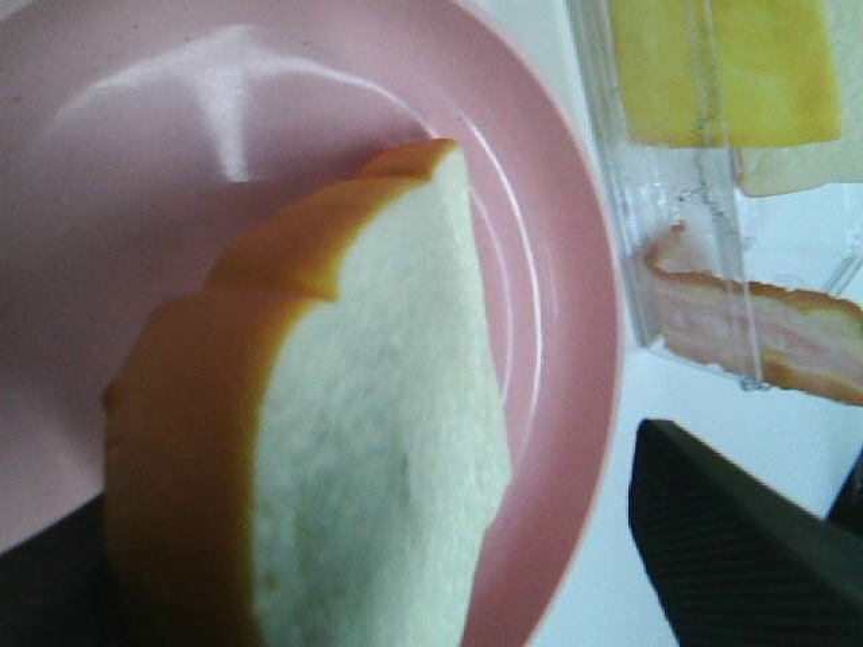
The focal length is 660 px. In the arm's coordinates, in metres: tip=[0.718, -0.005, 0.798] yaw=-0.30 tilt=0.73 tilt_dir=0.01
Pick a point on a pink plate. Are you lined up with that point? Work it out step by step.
Pink plate: at (159, 127)
Where the gripper would land if lowered vertically: (260, 386)
Offset right in the picture ≈ -0.022 m
Offset up in the picture ≈ 0.061 m
Picture right, in the arm's axes = (cos(yaw), sin(yaw)) = (cos(-0.30), sin(-0.30)) = (0.955, -0.296)
Picture up, in the arm's axes = (-sin(yaw), cos(yaw)) = (0.296, 0.955)
Move = offset right × picture right + offset up × picture up = -0.022 × (0.955, -0.296) + 0.061 × (0.296, 0.955) = (-0.003, 0.065) m
New position = tip + move = (0.718, -0.005) + (-0.003, 0.065) = (0.715, 0.060) m
Distance to move = √((-0.003)² + 0.065²) = 0.065 m
Lined up (within 0.02 m)? 0.065 ≥ 0.02, so no
